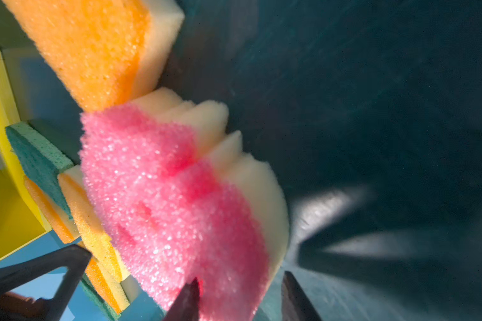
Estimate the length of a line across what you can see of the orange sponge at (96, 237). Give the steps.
Physical size ≈ 12.6 cm
Edge pixels: (65, 171), (116, 279)
Size in the image = √((116 - 65)² + (279 - 171)²) = 119 px
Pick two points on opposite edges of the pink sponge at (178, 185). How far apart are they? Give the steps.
Physical size ≈ 8.1 cm
Edge pixels: (130, 103), (254, 312)
Size in the image = √((254 - 130)² + (312 - 103)²) = 243 px
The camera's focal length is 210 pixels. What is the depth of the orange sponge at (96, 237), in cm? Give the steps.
Distance = focal length × physical size / size in the image = 210 × 12.6 / 119 = 22.2 cm
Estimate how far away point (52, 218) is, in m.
0.337
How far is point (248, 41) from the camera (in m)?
0.070
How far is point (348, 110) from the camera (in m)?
0.062
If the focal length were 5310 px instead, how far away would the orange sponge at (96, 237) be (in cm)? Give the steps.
Distance = focal length × physical size / size in the image = 5310 × 12.6 / 119 = 562.2 cm
